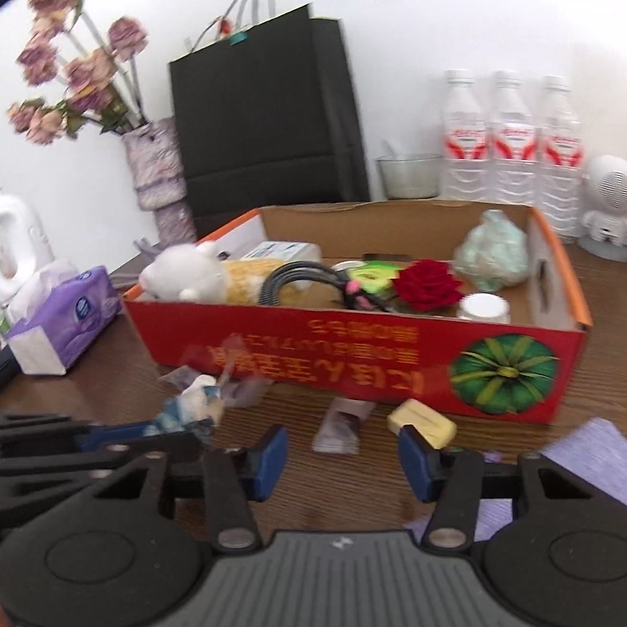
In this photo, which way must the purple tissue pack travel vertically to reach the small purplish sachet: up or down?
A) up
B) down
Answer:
B) down
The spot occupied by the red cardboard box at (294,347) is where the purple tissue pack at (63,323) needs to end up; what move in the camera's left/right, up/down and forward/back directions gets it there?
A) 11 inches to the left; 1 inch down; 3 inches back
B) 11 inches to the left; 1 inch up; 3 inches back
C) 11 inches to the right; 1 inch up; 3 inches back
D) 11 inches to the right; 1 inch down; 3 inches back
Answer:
D) 11 inches to the right; 1 inch down; 3 inches back
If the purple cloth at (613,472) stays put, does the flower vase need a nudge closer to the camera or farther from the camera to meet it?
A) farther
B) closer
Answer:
B) closer
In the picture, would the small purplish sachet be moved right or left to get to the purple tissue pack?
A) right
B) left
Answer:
B) left
